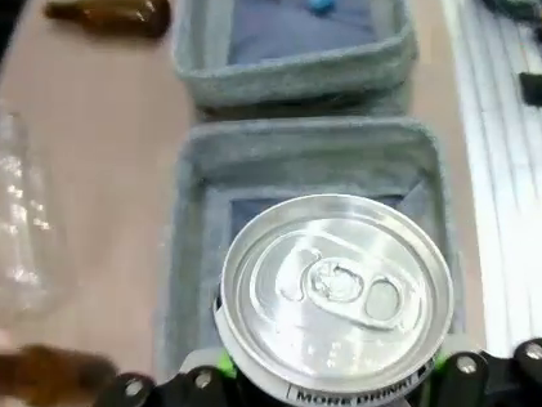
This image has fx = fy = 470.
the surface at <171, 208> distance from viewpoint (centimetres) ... 38
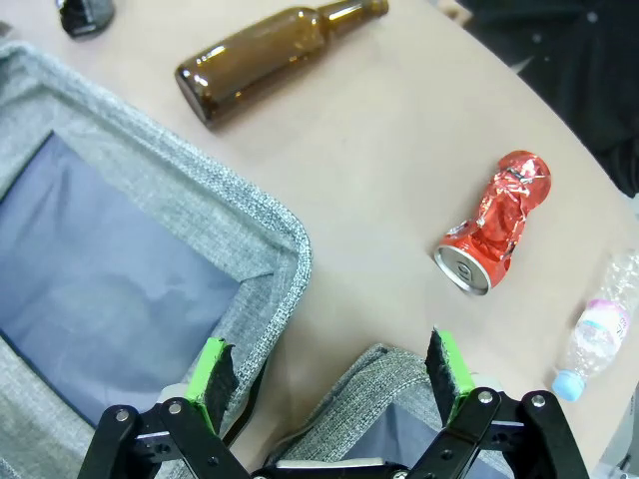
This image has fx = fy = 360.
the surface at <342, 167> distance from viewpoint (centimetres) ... 28
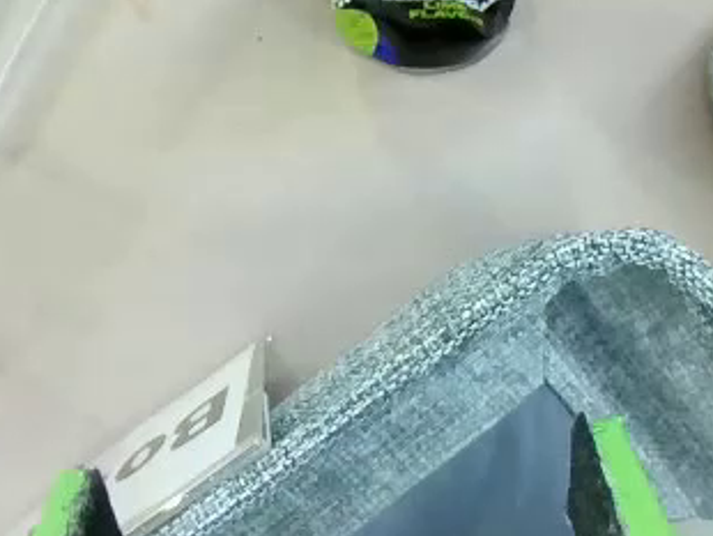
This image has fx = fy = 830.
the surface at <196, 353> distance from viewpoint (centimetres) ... 25
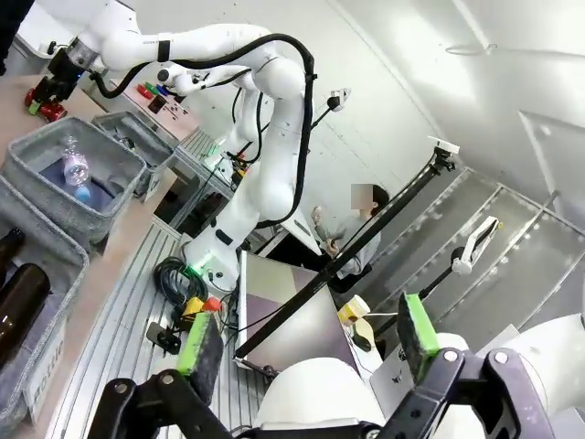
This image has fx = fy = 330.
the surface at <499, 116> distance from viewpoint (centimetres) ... 225
